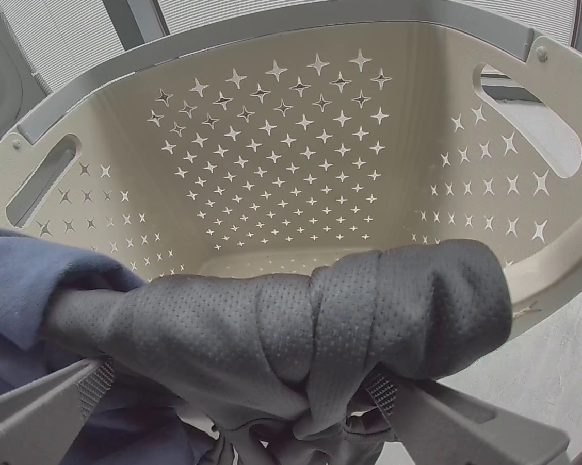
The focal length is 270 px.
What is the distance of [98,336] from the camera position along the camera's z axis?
6.4 centimetres

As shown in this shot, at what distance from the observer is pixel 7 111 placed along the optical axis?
0.271m

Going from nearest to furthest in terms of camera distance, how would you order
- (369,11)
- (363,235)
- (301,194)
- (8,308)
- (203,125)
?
1. (8,308)
2. (369,11)
3. (203,125)
4. (301,194)
5. (363,235)

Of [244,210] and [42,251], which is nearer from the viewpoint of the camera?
[42,251]

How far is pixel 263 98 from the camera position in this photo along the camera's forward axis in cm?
25.7

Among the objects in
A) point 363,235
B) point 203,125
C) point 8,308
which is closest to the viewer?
point 8,308

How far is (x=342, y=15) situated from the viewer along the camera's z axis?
0.199 meters

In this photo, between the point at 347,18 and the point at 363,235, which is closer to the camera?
the point at 347,18

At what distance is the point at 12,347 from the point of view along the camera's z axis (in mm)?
62

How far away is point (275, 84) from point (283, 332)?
0.251 meters

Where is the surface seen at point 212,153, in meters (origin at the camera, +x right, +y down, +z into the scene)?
(-0.092, -0.096, 0.304)

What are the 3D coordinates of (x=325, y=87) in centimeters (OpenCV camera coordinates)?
(3.9, -14.3, 25.0)

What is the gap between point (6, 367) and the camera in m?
0.062

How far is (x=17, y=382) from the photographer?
0.066 m

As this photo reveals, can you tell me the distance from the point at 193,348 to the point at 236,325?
0.042ft

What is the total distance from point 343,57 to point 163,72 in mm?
178

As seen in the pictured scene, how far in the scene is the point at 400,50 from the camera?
216 millimetres

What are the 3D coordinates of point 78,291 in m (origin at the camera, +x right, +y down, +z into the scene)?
(-0.072, 0.021, 0.073)

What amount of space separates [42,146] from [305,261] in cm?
39.2

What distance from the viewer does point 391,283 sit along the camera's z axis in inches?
2.64

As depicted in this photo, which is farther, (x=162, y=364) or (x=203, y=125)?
(x=203, y=125)

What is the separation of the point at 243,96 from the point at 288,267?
27.9 cm

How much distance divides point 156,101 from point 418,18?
0.271 metres
